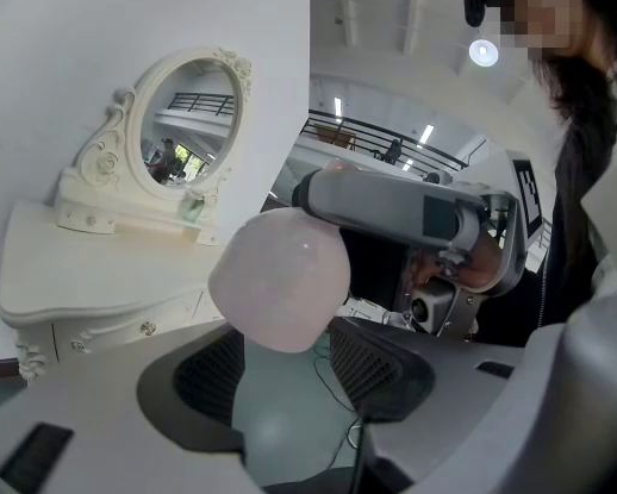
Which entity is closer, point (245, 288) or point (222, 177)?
point (245, 288)

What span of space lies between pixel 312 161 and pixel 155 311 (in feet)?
11.40

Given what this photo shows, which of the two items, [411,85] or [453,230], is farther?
[411,85]

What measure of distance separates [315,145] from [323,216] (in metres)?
3.68

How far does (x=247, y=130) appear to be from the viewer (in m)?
0.79

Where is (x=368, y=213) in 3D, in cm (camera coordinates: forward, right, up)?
(8.1, 2.8, 1.5)

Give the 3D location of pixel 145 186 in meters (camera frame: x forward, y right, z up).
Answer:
(0.468, -0.575, 0.204)

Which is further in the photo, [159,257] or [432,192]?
[159,257]

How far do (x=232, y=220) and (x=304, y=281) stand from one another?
1147 millimetres

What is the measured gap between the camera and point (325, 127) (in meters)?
3.29

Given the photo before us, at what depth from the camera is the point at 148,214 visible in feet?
1.55

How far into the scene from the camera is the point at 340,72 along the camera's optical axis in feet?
11.13

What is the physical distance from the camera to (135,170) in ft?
1.33

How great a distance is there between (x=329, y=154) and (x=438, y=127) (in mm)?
3798

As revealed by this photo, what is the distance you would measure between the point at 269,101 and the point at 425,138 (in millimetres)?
5716

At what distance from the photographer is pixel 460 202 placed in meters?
0.08

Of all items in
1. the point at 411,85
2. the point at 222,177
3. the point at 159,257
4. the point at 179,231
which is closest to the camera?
the point at 159,257

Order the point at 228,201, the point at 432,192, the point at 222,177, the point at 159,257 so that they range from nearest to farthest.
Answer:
the point at 432,192, the point at 159,257, the point at 222,177, the point at 228,201

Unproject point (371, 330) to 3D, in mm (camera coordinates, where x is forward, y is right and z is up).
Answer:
(80, 29, -39)

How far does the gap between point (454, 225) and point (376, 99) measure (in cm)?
584.5

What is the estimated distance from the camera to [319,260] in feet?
0.29

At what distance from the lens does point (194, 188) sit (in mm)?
684

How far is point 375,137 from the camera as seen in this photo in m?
3.30
